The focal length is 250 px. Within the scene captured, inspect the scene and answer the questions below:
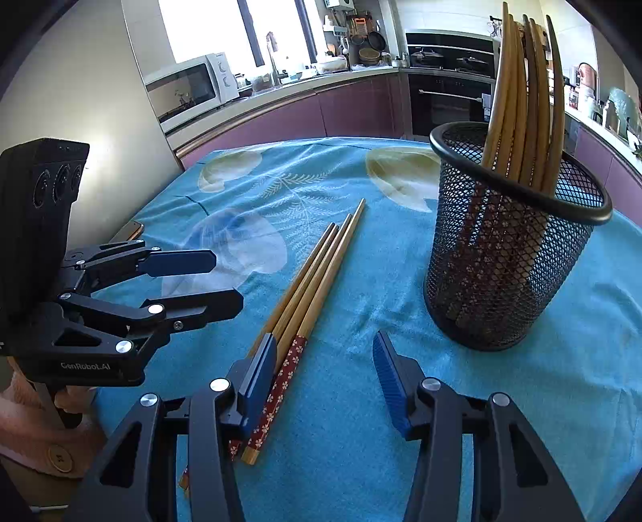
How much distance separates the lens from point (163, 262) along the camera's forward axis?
0.493ft

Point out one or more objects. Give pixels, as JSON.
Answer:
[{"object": "mesh holder", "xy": [510, 257]}]

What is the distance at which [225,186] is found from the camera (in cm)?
31.9

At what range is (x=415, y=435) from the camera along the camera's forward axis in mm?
62

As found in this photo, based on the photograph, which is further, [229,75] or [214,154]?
[229,75]

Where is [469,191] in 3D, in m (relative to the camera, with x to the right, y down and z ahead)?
(0.055, -0.032, 0.077)

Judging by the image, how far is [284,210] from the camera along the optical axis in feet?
0.793

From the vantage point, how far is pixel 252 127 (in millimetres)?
702

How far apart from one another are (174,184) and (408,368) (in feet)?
1.658

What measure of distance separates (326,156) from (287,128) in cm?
71.6

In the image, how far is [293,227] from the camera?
0.718 feet

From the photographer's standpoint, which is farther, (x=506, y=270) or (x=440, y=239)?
(x=440, y=239)

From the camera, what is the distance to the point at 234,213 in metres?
0.259

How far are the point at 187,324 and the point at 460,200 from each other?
0.134m

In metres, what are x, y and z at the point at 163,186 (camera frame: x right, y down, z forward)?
(-0.361, -0.206, 0.444)

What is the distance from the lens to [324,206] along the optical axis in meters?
0.232

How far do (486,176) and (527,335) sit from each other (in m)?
0.113

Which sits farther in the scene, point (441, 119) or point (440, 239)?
point (441, 119)
